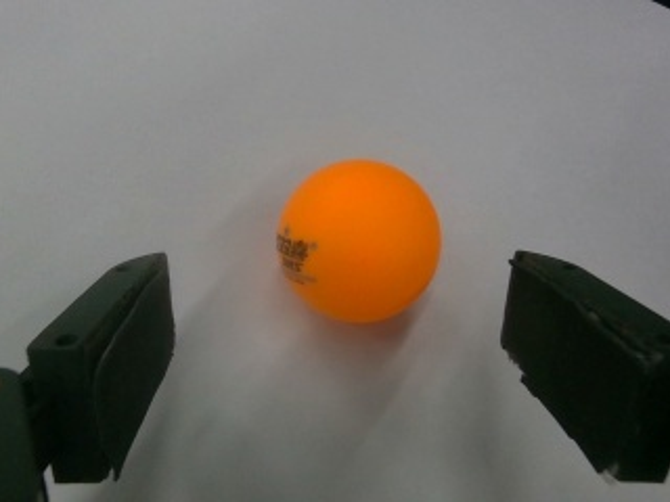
**Question:** What's the camera's distance to the point at (128,76)?
**Answer:** 15.2 cm

**Question:** Based on this photo, what's the distance between the point at (564,469) and the point at (128,76)?
**Answer:** 17.6 cm

**Question:** What's the distance from my viewpoint to the point at (409,335)?
**Answer:** 12.6 cm

**Question:** Identify the one closer to the camera: the point at (666,90) or the point at (635,461).
**Answer:** the point at (635,461)

**Question:** Judging by depth only, is the point at (564,469) nearer to the viewer than the point at (589,350)?
**Answer:** no

**Question:** How far does the point at (539,116) lie from the point of view of this shot?
**Answer:** 19.3 cm

**Question:** Not the pixel distance, the real one: how far is the point at (635,461) from the point at (539,116)?
**Answer:** 15.5 cm

